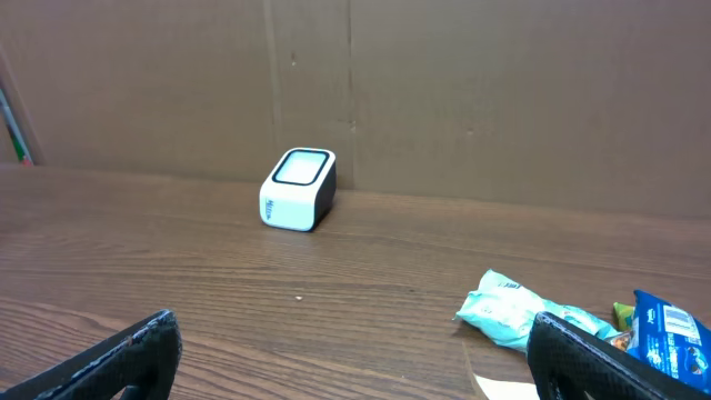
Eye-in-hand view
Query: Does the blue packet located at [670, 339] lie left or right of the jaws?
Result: Should be right.
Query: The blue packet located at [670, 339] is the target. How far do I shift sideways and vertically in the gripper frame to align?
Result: Move the gripper 0.211 metres right and 0.113 metres down.
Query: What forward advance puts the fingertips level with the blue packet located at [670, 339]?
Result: Looks like 0.107 metres.
